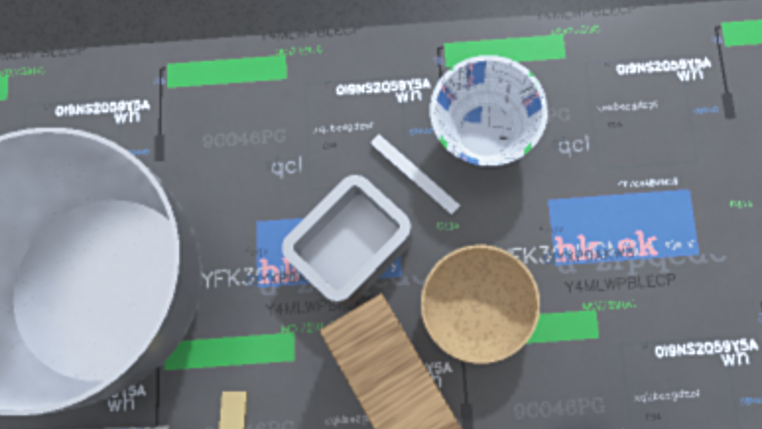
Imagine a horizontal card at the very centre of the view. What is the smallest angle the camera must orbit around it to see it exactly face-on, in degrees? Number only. 16
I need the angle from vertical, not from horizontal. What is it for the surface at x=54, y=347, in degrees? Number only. 90
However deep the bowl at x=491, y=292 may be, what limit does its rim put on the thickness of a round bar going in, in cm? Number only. 8.0
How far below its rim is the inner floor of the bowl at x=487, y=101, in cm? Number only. 4.0
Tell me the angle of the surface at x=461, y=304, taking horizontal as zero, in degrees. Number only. 0
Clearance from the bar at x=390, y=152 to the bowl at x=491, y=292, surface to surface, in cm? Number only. 3.7
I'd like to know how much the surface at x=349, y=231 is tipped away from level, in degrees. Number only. 0
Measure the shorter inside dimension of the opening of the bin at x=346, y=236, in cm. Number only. 4.9
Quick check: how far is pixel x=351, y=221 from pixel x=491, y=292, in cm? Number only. 11.9
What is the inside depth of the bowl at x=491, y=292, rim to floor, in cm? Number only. 2.9
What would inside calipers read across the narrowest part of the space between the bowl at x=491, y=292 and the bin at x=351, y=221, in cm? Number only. 2.9
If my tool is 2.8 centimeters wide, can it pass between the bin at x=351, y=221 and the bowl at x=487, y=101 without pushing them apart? yes
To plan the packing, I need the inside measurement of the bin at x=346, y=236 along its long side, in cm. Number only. 6.7
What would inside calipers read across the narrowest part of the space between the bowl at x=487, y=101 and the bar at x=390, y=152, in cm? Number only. 3.0
